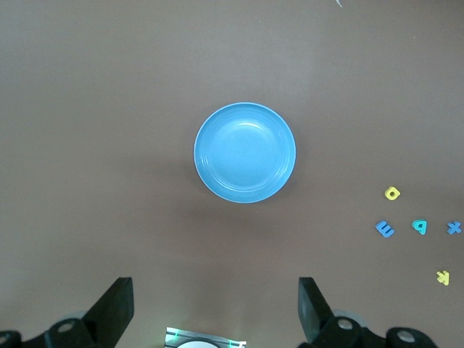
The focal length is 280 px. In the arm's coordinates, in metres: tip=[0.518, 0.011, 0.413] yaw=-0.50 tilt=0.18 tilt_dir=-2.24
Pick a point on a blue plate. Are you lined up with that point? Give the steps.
Blue plate: at (245, 150)
Where the gripper would land: (235, 153)
Gap right in the image ≈ 0.021 m
Gap up in the image ≈ 0.006 m
Image right, in the arm's axes = (cos(yaw), sin(yaw)) = (cos(-0.50), sin(-0.50)) = (0.878, -0.479)
Image up, in the arm's axes = (-sin(yaw), cos(yaw)) = (0.479, 0.878)
Move = gap right × image right + gap up × image up = 0.021 × (0.878, -0.479) + 0.006 × (0.479, 0.878) = (0.021, -0.005) m
Goal = tip + move = (0.518, 0.011) + (0.021, -0.005) = (0.539, 0.006) m
Length of the move = √(0.021² + (-0.005)²) = 0.022 m
Lined up (within 0.02 m)? 0.022 ≥ 0.02, so no
